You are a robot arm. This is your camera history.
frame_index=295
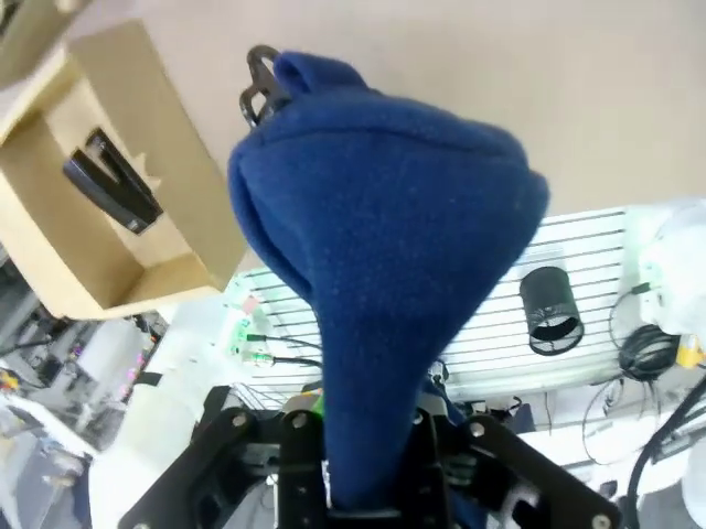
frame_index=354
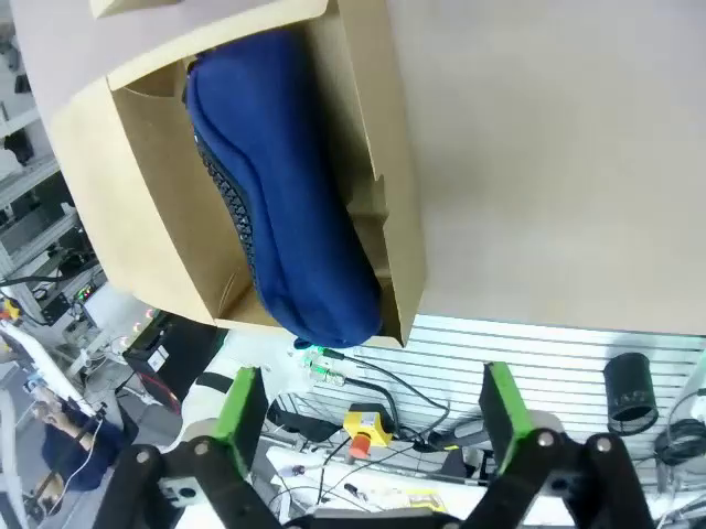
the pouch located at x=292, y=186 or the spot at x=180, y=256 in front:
pouch located at x=292, y=186
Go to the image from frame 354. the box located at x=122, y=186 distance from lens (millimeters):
295
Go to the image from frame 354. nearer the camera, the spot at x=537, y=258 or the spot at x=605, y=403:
spot at x=537, y=258
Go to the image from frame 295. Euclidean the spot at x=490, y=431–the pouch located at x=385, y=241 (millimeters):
64
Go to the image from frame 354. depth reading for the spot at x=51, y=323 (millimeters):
1445
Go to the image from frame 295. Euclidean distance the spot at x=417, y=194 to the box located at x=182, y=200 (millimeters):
276
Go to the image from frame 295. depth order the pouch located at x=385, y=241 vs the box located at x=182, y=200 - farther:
box
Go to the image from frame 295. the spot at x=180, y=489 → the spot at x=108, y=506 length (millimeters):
506
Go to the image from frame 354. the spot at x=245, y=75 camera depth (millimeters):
195
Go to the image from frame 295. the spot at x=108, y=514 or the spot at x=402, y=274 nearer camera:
spot at x=402, y=274
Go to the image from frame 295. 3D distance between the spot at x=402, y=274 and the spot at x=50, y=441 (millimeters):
2578
